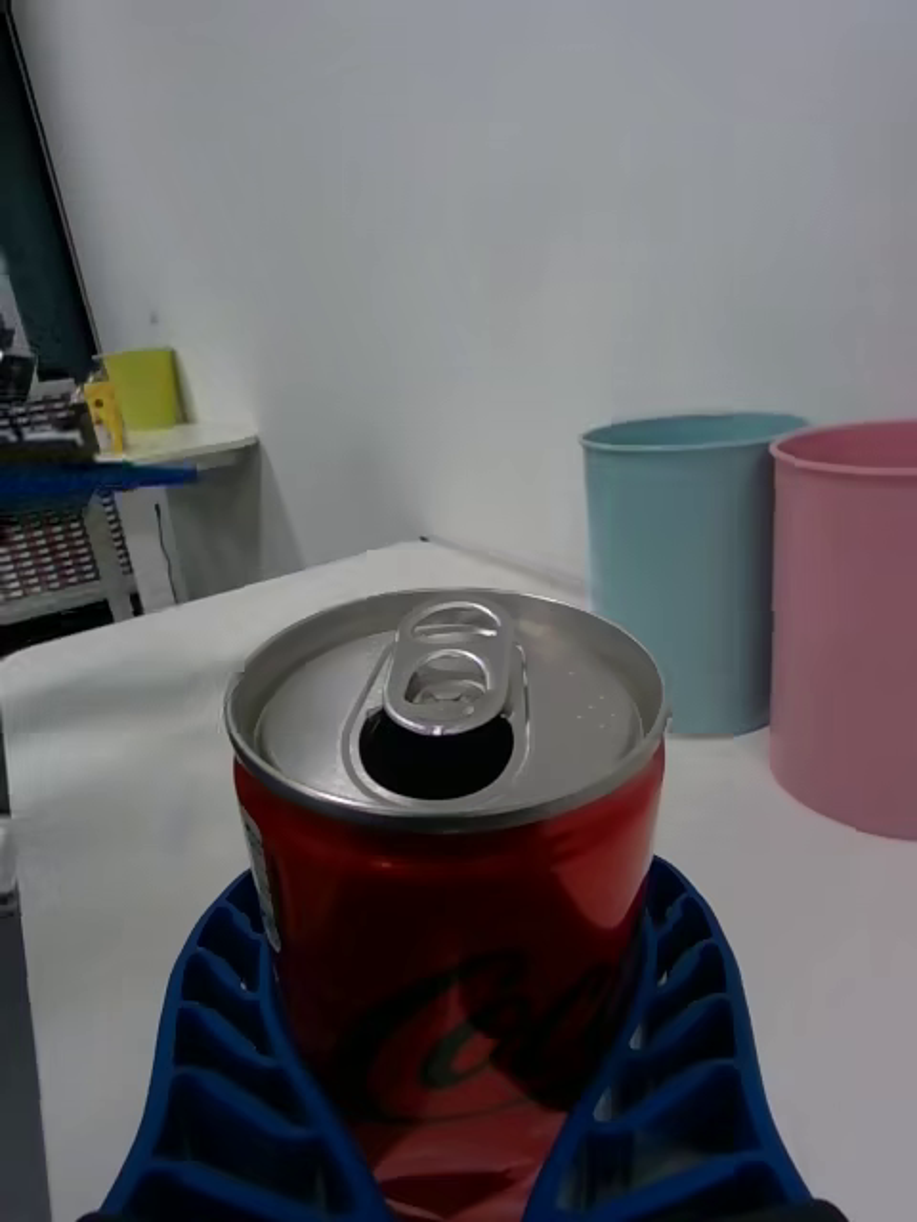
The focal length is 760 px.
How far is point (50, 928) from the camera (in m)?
0.451
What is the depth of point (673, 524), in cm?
50.7
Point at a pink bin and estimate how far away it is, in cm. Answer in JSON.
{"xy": [845, 527], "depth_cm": 39.5}
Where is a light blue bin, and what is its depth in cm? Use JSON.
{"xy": [679, 537], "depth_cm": 50.9}
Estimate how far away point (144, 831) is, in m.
0.535
